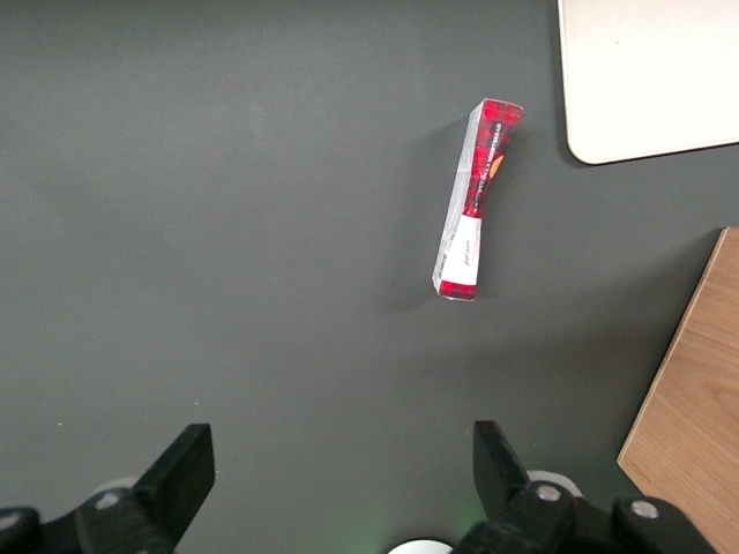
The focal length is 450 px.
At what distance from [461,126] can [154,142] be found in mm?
388

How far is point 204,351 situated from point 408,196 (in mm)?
351

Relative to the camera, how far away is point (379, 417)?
0.637 metres

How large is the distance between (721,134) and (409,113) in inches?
14.97

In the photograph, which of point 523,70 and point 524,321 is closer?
point 523,70

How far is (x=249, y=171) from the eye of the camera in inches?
22.50

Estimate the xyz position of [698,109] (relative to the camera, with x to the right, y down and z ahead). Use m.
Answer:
(0.392, -0.210, 0.537)

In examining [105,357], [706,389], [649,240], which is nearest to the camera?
[706,389]

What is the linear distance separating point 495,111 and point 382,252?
0.221 m

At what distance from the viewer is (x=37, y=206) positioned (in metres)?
0.586

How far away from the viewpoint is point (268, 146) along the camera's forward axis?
1.851 feet

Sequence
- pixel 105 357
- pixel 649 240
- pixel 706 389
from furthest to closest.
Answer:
1. pixel 105 357
2. pixel 649 240
3. pixel 706 389

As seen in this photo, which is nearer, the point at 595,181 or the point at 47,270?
the point at 595,181

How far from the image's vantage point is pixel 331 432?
2.113 feet

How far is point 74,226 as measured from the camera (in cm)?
59.1

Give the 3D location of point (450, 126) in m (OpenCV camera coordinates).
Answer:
(0.097, -0.194, 0.552)

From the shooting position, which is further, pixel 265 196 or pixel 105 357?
pixel 105 357

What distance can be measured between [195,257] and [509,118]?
424 millimetres

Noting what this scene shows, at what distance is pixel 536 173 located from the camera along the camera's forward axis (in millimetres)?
560

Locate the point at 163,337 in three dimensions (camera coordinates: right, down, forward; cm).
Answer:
(-29.2, 7.6, 62.3)

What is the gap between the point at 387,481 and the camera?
0.658 m

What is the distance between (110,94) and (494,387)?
0.630 meters

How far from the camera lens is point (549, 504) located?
0.322 ft
